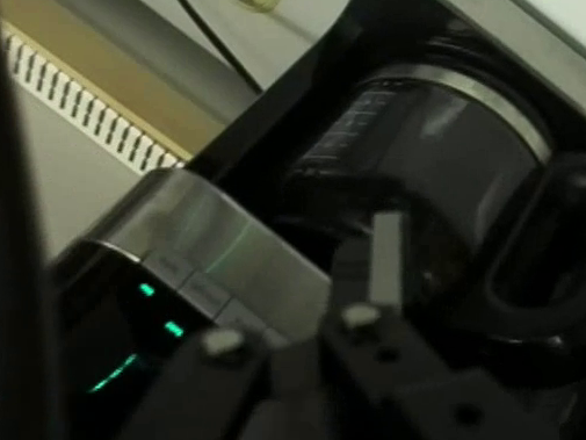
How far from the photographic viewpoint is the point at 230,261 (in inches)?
12.68

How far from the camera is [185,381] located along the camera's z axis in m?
0.112

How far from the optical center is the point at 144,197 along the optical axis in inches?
13.24

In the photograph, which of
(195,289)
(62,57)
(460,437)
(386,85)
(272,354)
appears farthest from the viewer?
(62,57)

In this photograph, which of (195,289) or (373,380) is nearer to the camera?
(373,380)

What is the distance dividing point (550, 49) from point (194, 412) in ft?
1.027

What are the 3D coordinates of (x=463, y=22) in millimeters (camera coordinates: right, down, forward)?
(76, -88, 369)

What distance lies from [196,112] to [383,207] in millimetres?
396

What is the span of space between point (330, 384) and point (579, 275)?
0.227 metres

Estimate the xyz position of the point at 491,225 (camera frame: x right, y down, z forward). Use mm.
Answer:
(83, 3, 349)

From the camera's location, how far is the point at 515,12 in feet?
1.235

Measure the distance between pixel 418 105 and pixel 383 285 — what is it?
0.784 feet

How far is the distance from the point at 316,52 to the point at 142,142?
354 mm

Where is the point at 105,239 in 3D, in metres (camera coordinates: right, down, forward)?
(-0.066, 0.007, 0.320)

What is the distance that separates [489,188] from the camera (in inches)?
13.92

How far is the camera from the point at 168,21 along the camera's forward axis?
29.60 inches

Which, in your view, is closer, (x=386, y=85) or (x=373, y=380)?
(x=373, y=380)

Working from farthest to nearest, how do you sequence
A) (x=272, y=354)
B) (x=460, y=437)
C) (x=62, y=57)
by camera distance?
1. (x=62, y=57)
2. (x=272, y=354)
3. (x=460, y=437)

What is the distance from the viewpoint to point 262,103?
0.378m

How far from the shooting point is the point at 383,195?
0.345 metres

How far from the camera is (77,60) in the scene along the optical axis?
0.713 meters

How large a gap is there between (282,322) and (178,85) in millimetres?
454

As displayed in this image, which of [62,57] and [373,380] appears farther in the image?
[62,57]
